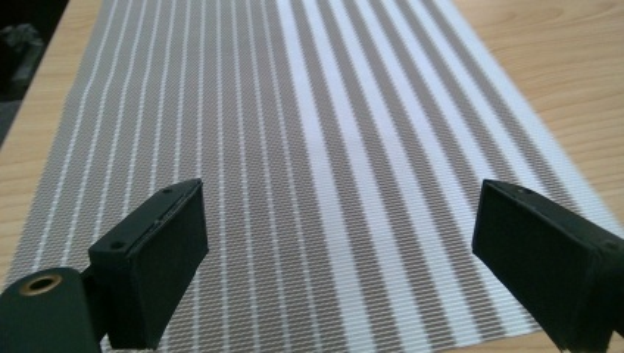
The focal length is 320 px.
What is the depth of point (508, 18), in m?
0.263
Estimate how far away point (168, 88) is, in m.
0.216
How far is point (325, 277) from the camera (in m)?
0.148
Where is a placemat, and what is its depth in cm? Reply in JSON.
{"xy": [295, 147], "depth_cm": 18.8}
